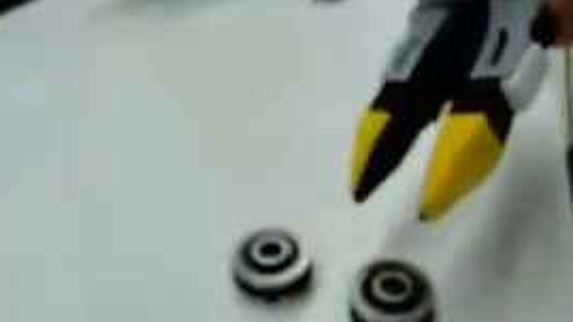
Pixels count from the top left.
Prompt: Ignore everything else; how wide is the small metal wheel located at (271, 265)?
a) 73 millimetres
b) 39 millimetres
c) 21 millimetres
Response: b

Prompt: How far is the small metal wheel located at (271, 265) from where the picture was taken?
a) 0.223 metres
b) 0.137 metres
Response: a

